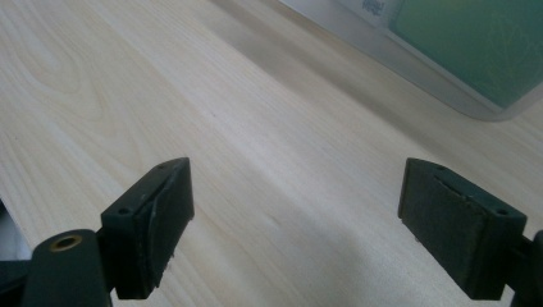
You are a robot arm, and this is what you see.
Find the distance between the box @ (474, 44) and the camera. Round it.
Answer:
About 0.15 m.
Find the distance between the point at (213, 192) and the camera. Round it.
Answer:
About 0.15 m.
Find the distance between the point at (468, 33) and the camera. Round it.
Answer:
About 0.15 m.
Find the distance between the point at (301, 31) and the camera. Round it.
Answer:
About 0.20 m.
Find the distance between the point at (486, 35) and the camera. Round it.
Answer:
About 0.14 m.
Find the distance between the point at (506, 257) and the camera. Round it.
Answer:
About 0.07 m.
